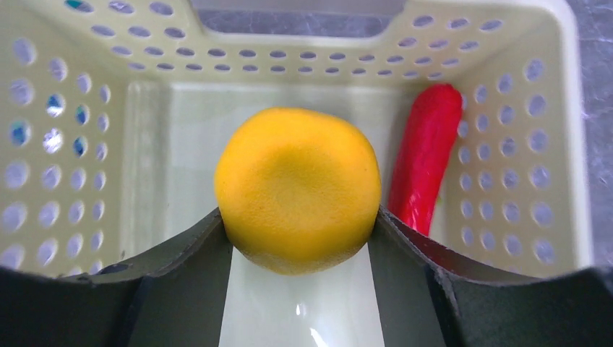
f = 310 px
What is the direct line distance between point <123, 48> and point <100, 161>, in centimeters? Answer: 5.5 centimeters
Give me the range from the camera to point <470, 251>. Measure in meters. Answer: 0.167 meters
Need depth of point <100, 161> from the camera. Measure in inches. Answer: 6.0 inches
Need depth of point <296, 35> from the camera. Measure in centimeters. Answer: 13.9 centimeters
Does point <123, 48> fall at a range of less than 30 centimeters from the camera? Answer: yes
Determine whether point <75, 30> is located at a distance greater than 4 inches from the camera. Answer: yes
